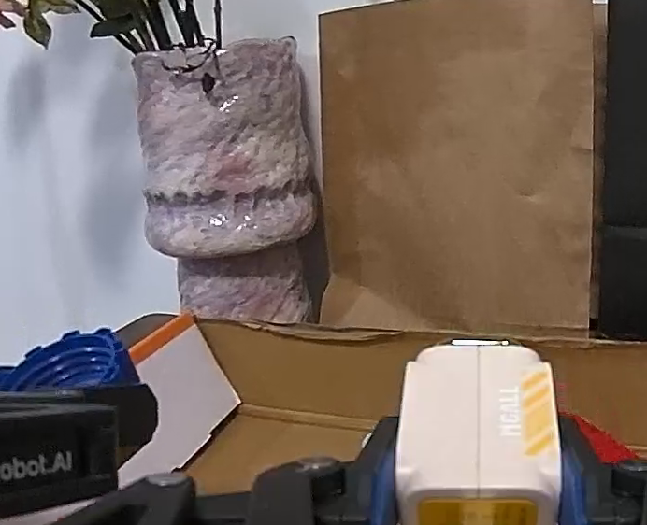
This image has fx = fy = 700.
Looking through the camera, pixel (333, 411) is about 43.0 cm away.
The camera sees pixel (610, 64) at a depth of 34.0 cm.
For pixel (95, 206) versus pixel (457, 228), the deeper object is pixel (95, 206).
From where the picture was taken, pixel (251, 451) is about 41.0 cm away.
Judging by eye, pixel (227, 85) is 45.9 cm from the camera.
Measured from the camera, pixel (69, 65) is 68.6 cm away.
